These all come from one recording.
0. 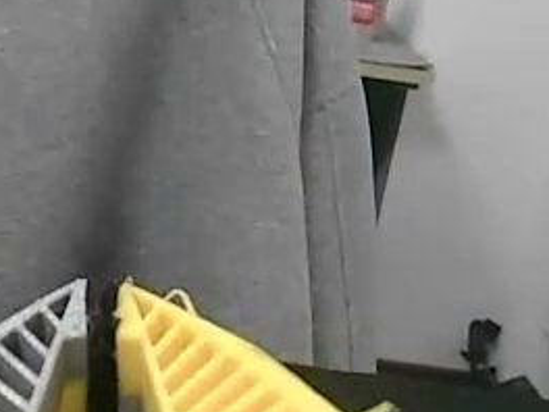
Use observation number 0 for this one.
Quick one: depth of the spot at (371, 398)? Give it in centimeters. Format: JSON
{"result_cm": 49.7}

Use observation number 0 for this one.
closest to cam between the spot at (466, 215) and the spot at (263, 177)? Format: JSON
{"result": "spot at (263, 177)"}

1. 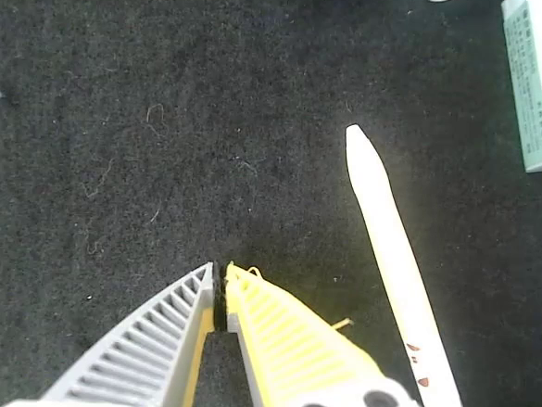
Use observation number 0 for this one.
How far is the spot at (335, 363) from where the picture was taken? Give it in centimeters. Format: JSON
{"result_cm": 54.6}

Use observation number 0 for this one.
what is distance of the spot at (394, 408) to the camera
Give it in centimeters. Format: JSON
{"result_cm": 49.0}

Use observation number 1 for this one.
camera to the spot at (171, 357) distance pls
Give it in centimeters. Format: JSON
{"result_cm": 9.0}

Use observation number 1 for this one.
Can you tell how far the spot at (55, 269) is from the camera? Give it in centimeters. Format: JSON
{"result_cm": 17.3}

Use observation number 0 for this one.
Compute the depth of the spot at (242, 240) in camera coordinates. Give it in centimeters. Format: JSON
{"result_cm": 51.4}

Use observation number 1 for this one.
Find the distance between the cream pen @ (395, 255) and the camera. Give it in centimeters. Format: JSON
{"result_cm": 15.4}

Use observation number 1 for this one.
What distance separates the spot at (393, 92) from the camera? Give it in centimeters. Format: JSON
{"result_cm": 17.6}

